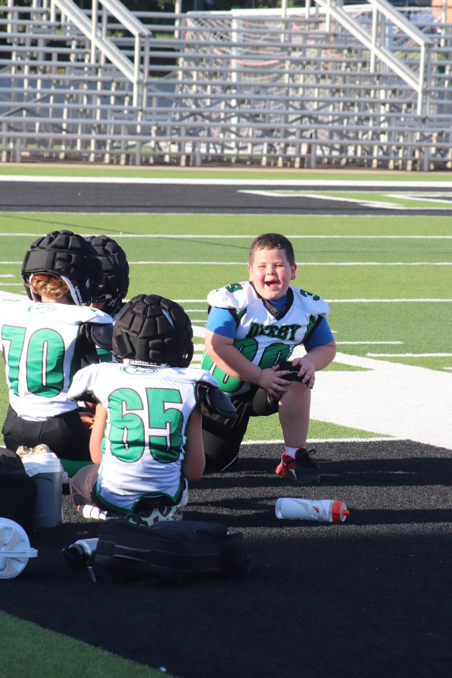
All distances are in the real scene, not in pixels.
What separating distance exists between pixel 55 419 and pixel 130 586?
1.93m

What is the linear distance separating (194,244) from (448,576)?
17.7 meters

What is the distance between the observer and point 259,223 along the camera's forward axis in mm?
28828

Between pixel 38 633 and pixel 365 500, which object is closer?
pixel 38 633

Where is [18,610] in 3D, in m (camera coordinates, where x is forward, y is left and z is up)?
(6.23, 0.65, -0.85)

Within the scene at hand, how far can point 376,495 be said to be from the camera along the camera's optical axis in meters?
8.85

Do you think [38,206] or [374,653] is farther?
[38,206]

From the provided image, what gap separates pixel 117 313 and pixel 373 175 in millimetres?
40036

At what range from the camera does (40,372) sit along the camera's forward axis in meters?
8.41

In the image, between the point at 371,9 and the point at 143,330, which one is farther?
the point at 371,9

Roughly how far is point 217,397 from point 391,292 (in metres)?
12.1

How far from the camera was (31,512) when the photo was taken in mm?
7426

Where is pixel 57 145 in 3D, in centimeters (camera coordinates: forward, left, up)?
(6469, 548, 630)

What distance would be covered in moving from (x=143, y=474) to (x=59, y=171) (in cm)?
3753

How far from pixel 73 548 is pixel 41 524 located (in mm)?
857

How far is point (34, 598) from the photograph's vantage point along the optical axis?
6426 millimetres

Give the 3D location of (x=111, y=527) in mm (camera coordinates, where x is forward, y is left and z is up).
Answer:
(6672, 382, -632)

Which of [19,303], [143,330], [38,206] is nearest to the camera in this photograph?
[143,330]

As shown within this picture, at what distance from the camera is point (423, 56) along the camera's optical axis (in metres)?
55.1

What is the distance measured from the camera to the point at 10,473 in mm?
7203

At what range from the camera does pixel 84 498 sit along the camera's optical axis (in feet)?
26.1

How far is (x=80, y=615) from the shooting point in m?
6.19

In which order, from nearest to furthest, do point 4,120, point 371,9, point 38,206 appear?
point 38,206 → point 4,120 → point 371,9
